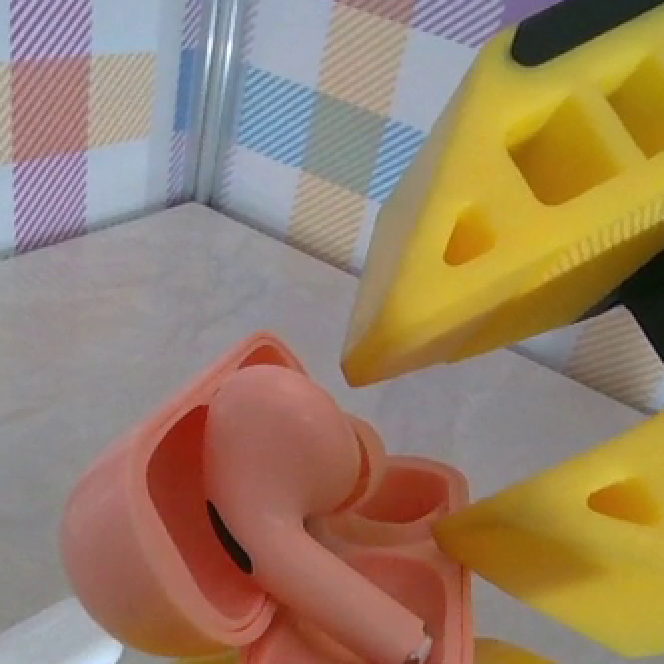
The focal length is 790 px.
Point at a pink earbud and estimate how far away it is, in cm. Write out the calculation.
Location: (284, 457)
Edge pixels: (245, 368), (343, 644)
Size in the image = √((343 − 245)² + (644 − 368)²) = 293 px
Physical size ≈ 2.7 cm
Depth = focal length × physical size ÷ size in the image = 790 × 2.7 ÷ 293 = 7.3 cm
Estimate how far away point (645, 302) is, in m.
0.143
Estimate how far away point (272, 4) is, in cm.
81.1
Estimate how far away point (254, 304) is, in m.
0.747
